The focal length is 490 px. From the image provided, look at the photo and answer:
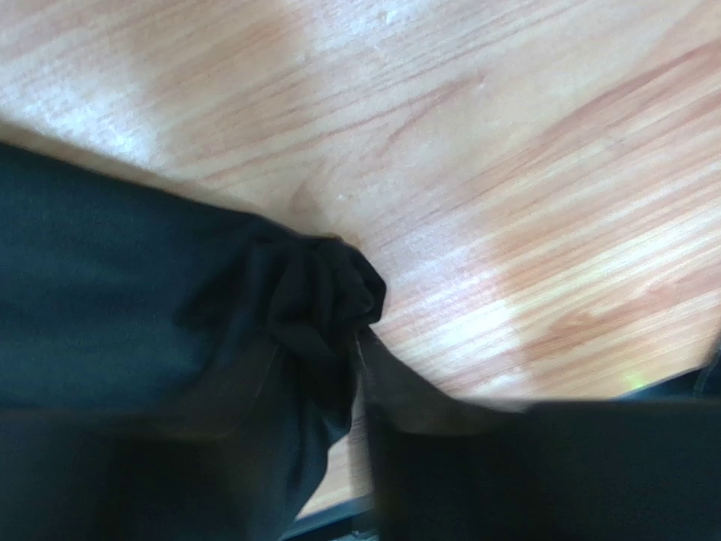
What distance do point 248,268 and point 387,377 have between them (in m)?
0.056

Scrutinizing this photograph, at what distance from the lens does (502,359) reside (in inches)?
7.89

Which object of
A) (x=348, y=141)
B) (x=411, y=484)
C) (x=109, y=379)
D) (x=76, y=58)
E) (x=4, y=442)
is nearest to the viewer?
(x=4, y=442)

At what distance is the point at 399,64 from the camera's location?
112 mm

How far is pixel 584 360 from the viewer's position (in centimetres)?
21.6

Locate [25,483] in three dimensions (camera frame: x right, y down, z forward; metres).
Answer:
(-0.022, 0.014, 0.030)

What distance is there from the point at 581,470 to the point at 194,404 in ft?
0.204

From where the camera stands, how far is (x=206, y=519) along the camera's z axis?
6.0cm

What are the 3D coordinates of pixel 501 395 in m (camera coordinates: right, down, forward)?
(0.061, 0.055, 0.219)

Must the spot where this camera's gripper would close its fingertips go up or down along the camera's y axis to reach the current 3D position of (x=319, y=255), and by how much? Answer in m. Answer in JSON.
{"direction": "up", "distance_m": 0.021}

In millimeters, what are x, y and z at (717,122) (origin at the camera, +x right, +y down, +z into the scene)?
(103, -43, 148)

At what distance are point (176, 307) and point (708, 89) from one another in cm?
16.1

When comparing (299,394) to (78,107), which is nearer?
(78,107)

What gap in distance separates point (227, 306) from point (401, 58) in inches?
3.24

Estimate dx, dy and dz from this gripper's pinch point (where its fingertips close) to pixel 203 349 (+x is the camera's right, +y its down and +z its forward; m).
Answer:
(-0.036, 0.009, 0.003)

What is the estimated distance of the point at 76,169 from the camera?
107mm

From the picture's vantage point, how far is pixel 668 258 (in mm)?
184

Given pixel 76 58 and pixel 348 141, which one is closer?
pixel 76 58

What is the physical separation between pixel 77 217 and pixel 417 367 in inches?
5.13

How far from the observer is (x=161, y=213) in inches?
4.65

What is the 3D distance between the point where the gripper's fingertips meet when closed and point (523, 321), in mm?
84

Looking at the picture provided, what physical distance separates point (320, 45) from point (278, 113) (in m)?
0.018

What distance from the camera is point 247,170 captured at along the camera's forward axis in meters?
0.119

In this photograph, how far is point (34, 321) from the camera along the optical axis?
12.8cm

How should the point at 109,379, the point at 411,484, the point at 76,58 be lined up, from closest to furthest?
the point at 411,484 < the point at 76,58 < the point at 109,379

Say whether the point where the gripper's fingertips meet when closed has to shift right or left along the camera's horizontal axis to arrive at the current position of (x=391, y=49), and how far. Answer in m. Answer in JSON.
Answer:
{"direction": "right", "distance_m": 0.021}

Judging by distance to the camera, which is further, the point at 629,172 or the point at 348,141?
the point at 629,172
